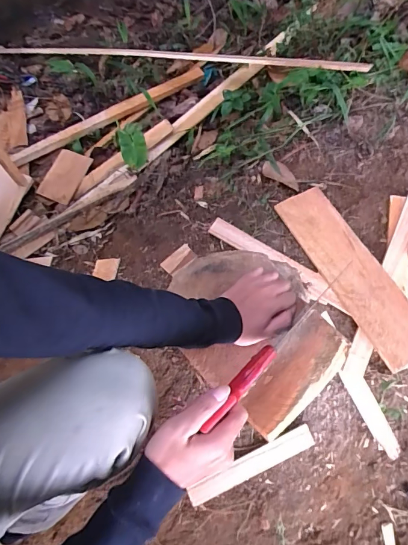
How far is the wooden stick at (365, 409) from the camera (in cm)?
73.8
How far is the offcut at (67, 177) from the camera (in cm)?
109.5
